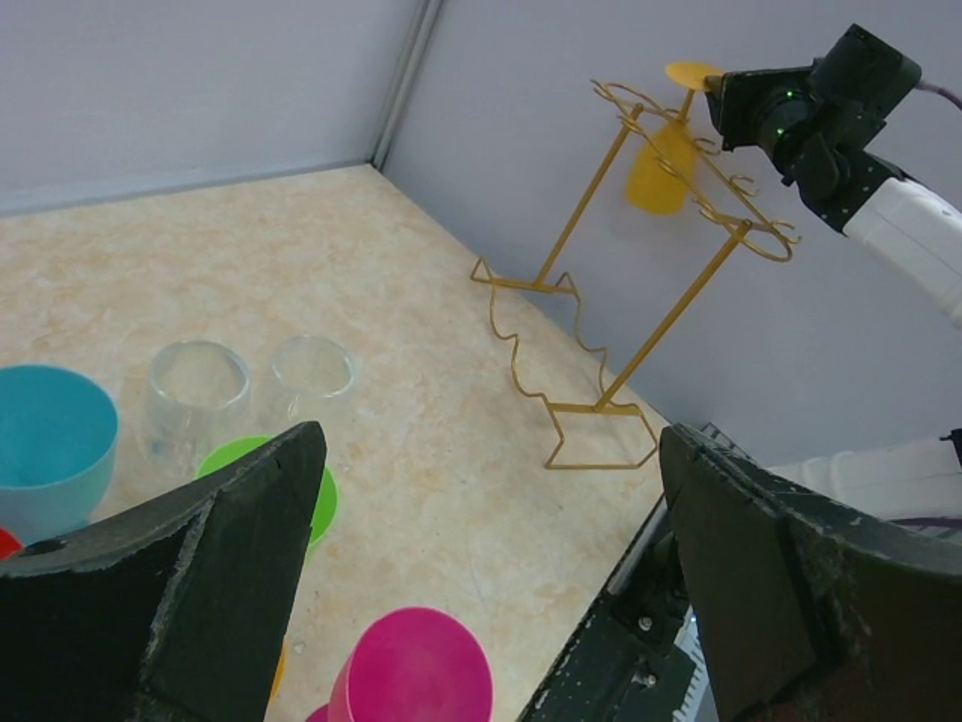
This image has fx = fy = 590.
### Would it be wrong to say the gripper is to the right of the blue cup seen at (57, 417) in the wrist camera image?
No

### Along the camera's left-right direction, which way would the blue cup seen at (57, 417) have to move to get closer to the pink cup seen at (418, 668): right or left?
Right

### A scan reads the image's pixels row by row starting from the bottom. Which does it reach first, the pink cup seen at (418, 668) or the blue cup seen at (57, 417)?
The pink cup

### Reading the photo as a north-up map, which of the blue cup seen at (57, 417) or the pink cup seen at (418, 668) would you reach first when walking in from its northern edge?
The blue cup

